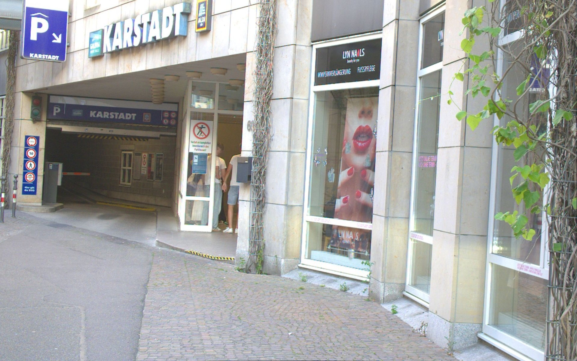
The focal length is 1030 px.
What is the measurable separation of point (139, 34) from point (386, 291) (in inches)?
389

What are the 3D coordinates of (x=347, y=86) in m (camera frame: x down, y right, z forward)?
(-1.20, 0.82, 13.83)

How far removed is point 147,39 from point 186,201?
747 cm

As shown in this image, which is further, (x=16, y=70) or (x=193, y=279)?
(x=16, y=70)

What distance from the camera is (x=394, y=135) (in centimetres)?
1175

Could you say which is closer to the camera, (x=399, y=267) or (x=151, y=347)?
(x=151, y=347)

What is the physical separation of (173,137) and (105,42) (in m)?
10.2

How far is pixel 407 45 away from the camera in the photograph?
460 inches

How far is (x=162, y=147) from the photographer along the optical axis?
33.1m

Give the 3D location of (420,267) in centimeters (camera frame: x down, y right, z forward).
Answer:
(101, 150, 1158)

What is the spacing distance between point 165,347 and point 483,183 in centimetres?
301

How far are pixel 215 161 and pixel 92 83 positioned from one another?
167 inches

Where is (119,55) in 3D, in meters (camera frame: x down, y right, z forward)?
(-2.50, -3.48, 21.45)

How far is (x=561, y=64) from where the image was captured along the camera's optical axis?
5.87 metres

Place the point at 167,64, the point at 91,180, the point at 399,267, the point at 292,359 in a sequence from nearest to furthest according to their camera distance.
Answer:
the point at 292,359 → the point at 399,267 → the point at 167,64 → the point at 91,180

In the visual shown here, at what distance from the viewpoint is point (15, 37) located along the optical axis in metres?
30.9

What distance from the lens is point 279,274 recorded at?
48.1 feet

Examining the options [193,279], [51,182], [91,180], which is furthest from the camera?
[91,180]

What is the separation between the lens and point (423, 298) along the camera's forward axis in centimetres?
1124

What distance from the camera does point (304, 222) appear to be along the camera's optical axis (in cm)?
1450

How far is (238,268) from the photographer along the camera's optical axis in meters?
15.5

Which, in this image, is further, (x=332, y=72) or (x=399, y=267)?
(x=332, y=72)

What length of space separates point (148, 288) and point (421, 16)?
460 centimetres
